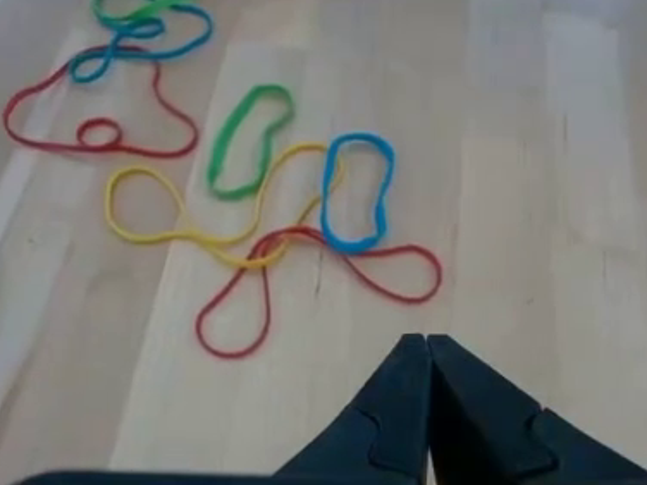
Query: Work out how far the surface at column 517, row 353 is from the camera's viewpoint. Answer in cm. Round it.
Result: 25cm.
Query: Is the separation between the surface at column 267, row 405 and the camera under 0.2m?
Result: no
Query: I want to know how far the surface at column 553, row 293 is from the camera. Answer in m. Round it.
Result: The camera is 0.26m from the surface at column 553, row 293.
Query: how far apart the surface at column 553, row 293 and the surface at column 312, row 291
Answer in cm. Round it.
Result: About 12cm.
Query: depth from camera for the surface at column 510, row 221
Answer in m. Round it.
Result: That's 0.28m.
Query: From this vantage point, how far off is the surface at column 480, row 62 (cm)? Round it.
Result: Estimated at 33cm.
